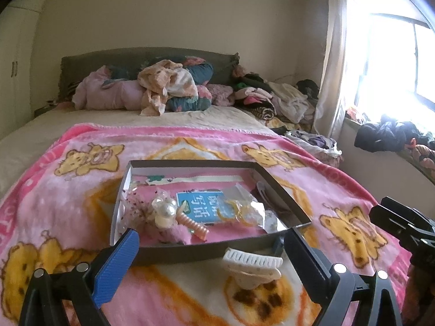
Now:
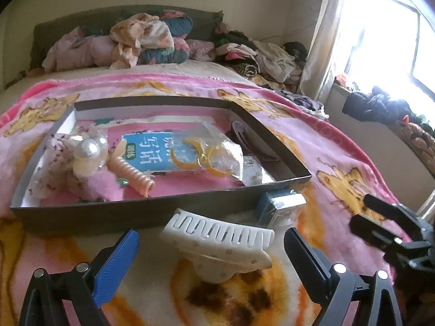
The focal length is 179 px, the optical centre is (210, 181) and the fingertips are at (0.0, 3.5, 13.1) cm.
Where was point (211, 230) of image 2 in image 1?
[248, 259]
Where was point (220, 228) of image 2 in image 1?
[253, 258]
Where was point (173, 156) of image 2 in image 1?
[219, 213]
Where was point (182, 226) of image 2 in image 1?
[232, 257]
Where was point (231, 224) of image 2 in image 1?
[259, 255]
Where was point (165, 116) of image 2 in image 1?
[205, 176]
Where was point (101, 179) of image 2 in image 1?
[180, 230]
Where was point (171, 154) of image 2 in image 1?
[217, 211]
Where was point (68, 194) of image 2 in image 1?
[148, 237]
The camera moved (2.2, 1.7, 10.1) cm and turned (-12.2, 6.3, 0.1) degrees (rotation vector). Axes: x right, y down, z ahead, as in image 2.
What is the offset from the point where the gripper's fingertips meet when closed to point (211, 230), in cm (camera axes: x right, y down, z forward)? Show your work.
Match in image 1: (248, 259)
Lens distortion: too large to triangulate
Depth by eye ≈ 11.1 cm
Right of the camera ≈ 0.1 cm
Down from the camera ≈ 3.2 cm
From the fingertips = (right, down, depth) - fingertips = (0.1, 3.2, 11.1) - (0.0, 3.5, 13.1) = (0.1, -0.3, -2.0) cm
If I closed now, would that point be between the fingertips? yes
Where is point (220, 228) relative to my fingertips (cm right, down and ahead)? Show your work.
Match in image 1: (253, 258)
Lens distortion: too large to triangulate
Depth by eye ≈ 11.2 cm
Right of the camera = (x - centre x) × depth / focal length = (220 - 210) × 11.2 / 179 = 0.6 cm
Down from the camera = (y - centre y) × depth / focal length = (228 - 181) × 11.2 / 179 = 2.9 cm
From the fingertips = (right, down, depth) - fingertips = (0.6, 2.9, 11.2) - (0.0, 3.5, 13.1) = (0.6, -0.6, -1.9) cm
If I closed now, would that point be between the fingertips? yes
